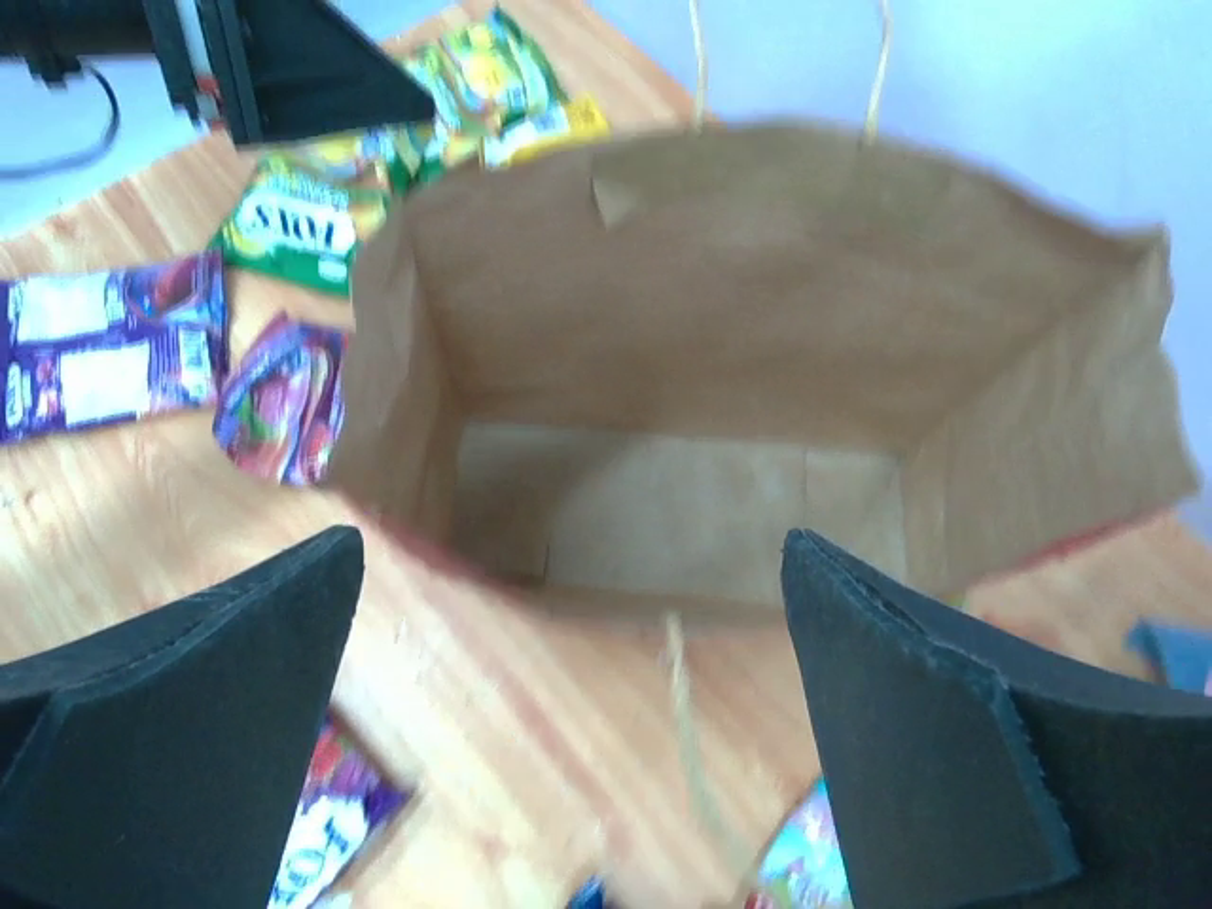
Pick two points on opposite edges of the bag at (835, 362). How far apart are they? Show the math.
Real size ≈ 31.7 cm
Edge pixels: (348, 415), (1161, 328)
Apparent size = sqrt((1161 - 348)^2 + (415 - 328)^2) = 818 px
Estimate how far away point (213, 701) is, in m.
0.092
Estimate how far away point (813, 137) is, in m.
0.297
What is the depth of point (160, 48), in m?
0.269
